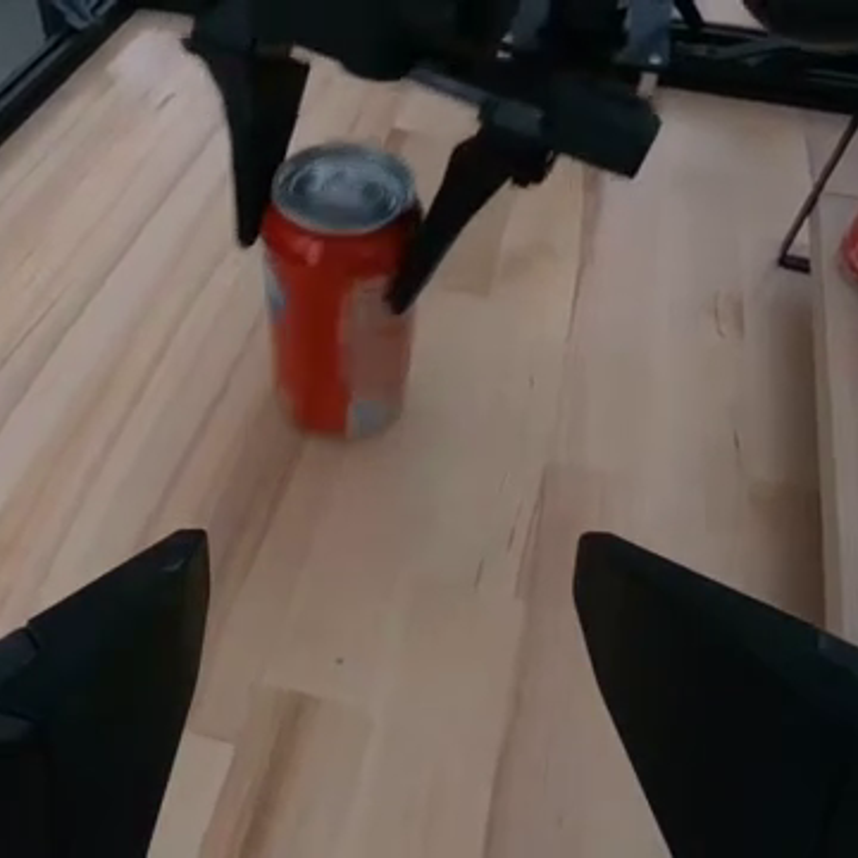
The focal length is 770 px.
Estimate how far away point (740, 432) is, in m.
0.375
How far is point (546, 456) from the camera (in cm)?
36.5
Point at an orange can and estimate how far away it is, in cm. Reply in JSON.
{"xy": [342, 215], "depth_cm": 27.7}
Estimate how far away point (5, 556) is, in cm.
32.9
